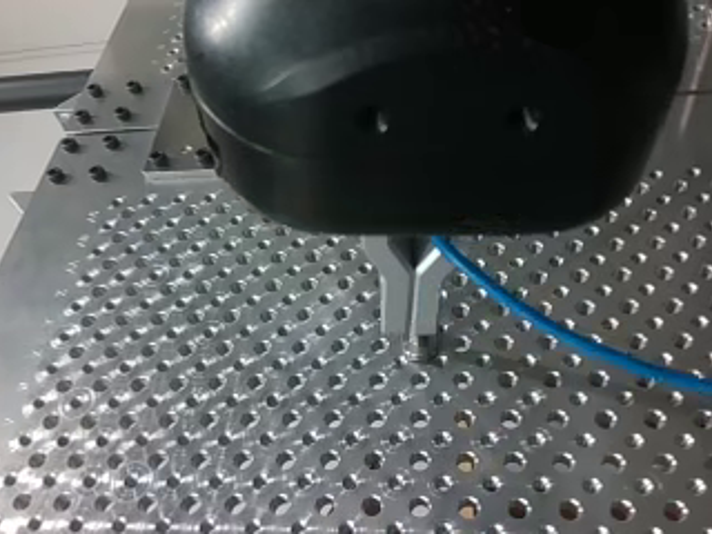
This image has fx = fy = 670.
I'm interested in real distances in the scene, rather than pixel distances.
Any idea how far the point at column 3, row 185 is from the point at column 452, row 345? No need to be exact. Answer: Roughly 152cm.
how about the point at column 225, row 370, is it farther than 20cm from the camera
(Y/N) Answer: Y.
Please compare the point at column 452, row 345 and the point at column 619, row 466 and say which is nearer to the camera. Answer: The point at column 619, row 466.
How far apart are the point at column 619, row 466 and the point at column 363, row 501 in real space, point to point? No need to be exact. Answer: Roughly 11cm.
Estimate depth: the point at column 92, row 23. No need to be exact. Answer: Roughly 178cm.
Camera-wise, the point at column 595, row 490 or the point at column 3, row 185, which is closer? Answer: The point at column 595, row 490.
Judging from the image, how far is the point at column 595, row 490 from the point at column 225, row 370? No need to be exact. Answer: Roughly 18cm.
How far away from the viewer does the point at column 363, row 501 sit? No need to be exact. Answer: Roughly 29cm.
